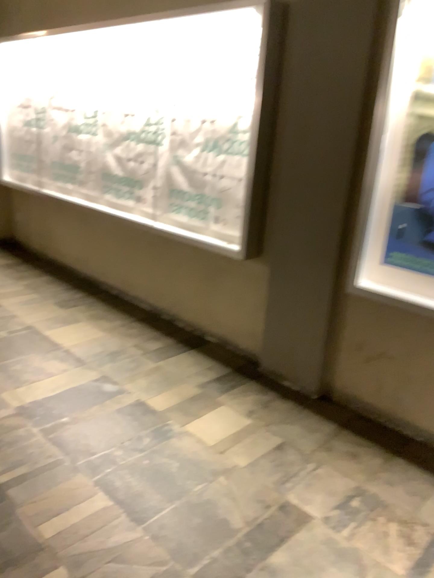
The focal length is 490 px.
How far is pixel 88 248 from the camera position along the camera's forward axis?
14.9ft

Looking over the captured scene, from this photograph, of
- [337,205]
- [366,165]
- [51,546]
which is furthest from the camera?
[337,205]

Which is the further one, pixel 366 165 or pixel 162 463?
pixel 366 165

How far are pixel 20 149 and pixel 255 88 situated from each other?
309 cm

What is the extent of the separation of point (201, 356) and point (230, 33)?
2.10 metres

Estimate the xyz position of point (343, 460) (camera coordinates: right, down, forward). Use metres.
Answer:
(0.63, 0.89, 2.42)

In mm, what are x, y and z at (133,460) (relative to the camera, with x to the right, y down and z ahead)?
(-392, 843, 2297)

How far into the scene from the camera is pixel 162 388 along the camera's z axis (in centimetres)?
297

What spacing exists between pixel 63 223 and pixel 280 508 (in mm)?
3564

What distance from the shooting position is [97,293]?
14.8ft

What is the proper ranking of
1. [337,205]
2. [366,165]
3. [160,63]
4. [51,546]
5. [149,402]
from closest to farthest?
1. [51,546]
2. [366,165]
3. [337,205]
4. [149,402]
5. [160,63]

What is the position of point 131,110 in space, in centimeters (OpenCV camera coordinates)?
(-66, -133, 374)

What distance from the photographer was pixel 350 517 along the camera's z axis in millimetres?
2057

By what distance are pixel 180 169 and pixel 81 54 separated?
150 centimetres

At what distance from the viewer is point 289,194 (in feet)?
9.25

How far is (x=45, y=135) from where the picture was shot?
15.2 ft

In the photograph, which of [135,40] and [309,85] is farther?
[135,40]

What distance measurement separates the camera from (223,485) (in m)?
2.18

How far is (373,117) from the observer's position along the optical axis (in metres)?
2.36

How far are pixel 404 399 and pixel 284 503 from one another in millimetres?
928

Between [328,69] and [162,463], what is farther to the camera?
[328,69]

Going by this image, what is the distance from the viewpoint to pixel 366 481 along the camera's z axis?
2283 millimetres

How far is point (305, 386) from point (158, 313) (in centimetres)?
148
